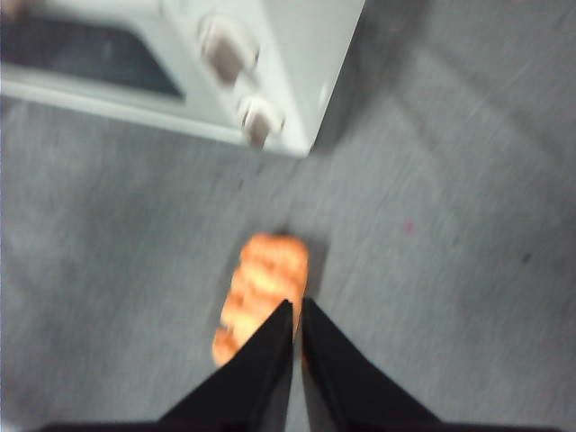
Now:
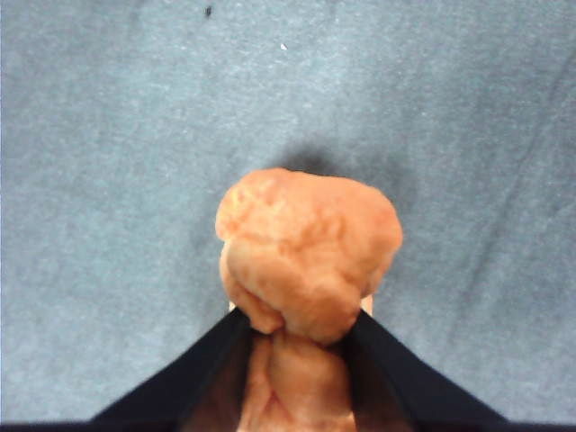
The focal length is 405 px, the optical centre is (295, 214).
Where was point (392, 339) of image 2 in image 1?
on the gripper
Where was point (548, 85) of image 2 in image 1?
[374, 212]
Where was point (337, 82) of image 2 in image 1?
[289, 210]
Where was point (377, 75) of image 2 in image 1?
[305, 207]
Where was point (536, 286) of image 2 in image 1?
[367, 295]
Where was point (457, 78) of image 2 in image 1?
[337, 209]
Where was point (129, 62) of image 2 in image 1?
[207, 202]
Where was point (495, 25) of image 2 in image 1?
[353, 189]
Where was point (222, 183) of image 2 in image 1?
[239, 249]
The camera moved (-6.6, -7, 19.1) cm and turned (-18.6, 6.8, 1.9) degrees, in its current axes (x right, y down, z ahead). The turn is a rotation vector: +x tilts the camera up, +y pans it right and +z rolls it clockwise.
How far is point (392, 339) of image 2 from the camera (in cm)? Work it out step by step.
Same point in image 1: it moves with the camera, so can't triangulate
Estimated depth ≈ 9.4 cm
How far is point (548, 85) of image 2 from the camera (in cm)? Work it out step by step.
Same point in image 1: (374, 212)
Lens distortion: small
Corrected for the turn = (374, 212) rotated by (18.6, -6.8, -1.9) degrees = (325, 75)
Disparity in x = 325 − 548 = -223 px
Pixels from centre = 325 − 295 = 30 px
Depth = (focal length × move right − pixels from centre × move ahead) ÷ disparity = (405 × (-6.6) − 30 × 19.1) ÷ (-223) = (-2673 − 573) ÷ (-223) = -3246 ÷ (-223) = 14.6 cm
